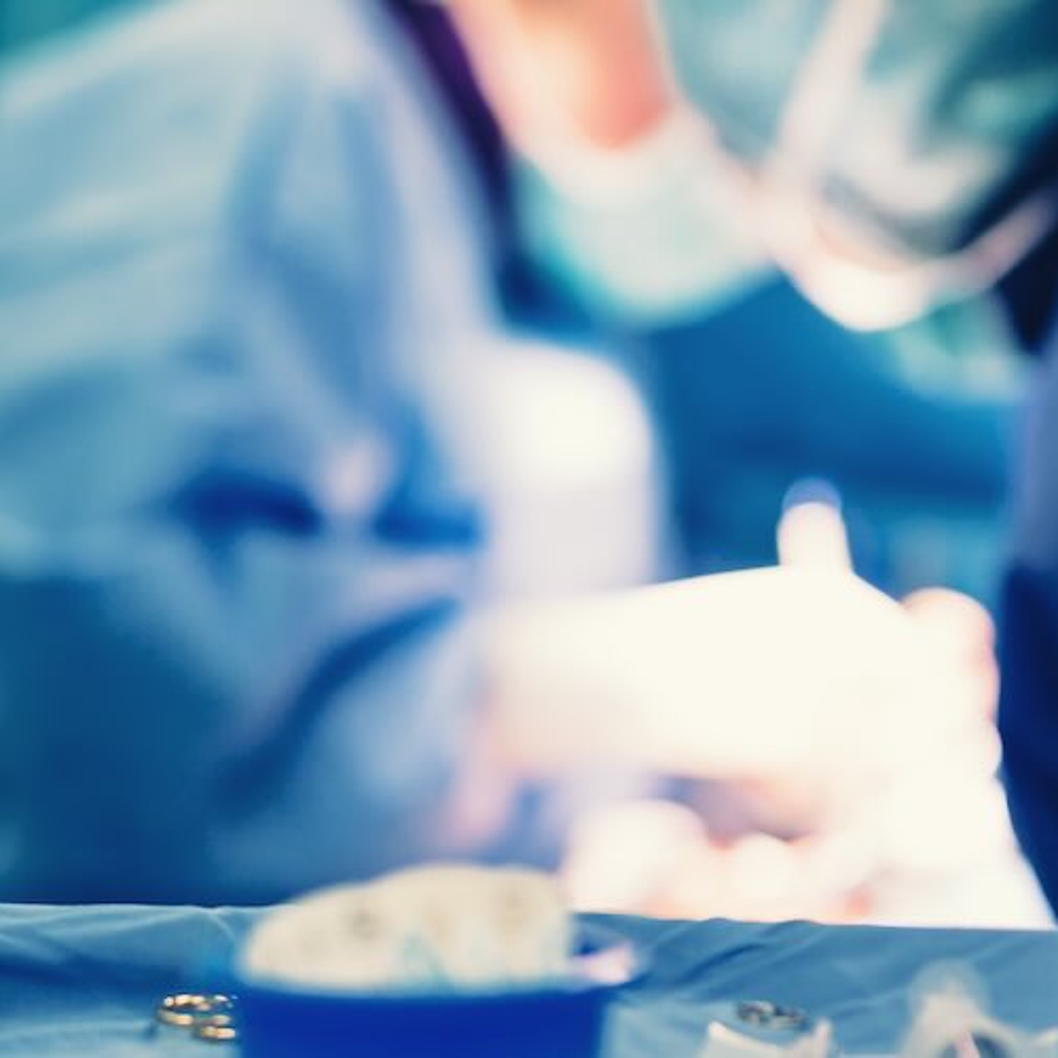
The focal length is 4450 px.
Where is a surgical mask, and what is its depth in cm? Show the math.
Location: (640, 223)
Edge pixels: (523, 189), (764, 259)
Span in pixels = √((764 − 523)² + (259 − 189)²) = 251 px
Physical span ≈ 13.0 cm
Distance = focal length × physical span ÷ span in pixels = 4450 × 13.0 ÷ 251 = 230.5 cm
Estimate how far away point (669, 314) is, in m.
2.32
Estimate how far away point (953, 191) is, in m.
2.08
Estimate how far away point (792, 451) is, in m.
2.28
